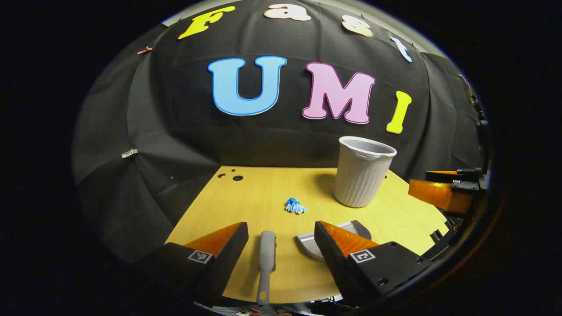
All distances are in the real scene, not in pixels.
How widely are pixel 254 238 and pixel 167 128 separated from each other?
0.75 m

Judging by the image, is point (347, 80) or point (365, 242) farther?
point (347, 80)

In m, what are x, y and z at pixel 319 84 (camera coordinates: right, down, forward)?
(0.178, -0.390, 0.530)

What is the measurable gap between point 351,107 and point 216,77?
65.6 cm

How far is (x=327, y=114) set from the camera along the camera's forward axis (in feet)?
2.04

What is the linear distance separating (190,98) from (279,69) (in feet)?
1.44

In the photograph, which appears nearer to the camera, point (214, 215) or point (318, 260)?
point (318, 260)

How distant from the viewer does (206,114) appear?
57.3cm

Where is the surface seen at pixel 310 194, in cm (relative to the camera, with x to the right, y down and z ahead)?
(13.1, 17.0, 59.1)

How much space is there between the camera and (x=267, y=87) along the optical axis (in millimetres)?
527

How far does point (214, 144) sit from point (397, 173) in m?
1.11

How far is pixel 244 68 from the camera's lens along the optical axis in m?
0.46

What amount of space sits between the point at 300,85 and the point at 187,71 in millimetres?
551

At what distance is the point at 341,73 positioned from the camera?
1.609 ft

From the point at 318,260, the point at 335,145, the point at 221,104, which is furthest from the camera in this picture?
the point at 335,145

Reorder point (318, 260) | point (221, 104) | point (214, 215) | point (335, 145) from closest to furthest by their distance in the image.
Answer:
point (318, 260) < point (214, 215) < point (221, 104) < point (335, 145)

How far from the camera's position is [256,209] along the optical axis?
483mm

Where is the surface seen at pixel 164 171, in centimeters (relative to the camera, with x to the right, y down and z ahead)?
(-64.8, 7.2, 58.4)

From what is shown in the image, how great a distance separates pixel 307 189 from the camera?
62.3cm

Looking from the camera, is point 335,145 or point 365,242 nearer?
point 365,242

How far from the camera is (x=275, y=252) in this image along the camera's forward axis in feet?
1.01

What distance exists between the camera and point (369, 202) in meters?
0.47

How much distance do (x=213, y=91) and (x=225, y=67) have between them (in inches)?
5.27
